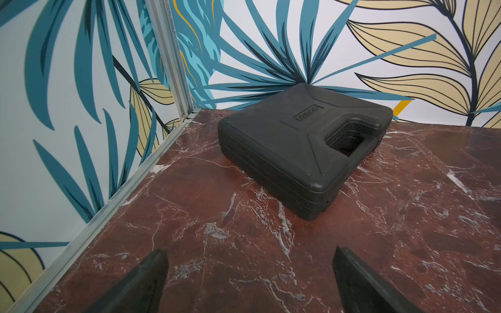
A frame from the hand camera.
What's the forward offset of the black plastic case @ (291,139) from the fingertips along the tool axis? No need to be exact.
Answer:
6 in.
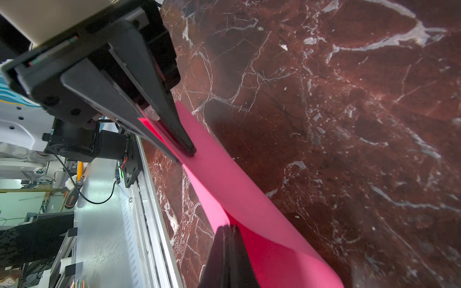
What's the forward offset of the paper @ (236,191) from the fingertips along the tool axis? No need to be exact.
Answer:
1 in.
